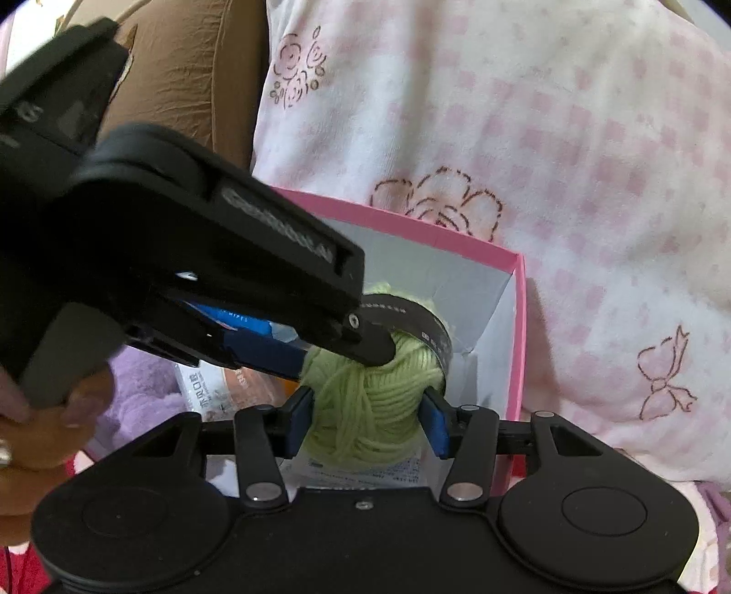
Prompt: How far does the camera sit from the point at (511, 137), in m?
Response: The camera is 0.184 meters from the point at (511, 137).

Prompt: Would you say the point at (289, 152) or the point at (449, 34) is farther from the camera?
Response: The point at (289, 152) is deeper.

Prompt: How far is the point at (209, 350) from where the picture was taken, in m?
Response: 0.142 meters or so.

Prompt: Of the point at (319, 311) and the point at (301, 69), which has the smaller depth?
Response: The point at (319, 311) is closest.

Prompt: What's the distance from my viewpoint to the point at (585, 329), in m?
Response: Looks like 0.196 meters.

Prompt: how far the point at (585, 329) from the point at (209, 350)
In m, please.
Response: It's about 0.227 meters.

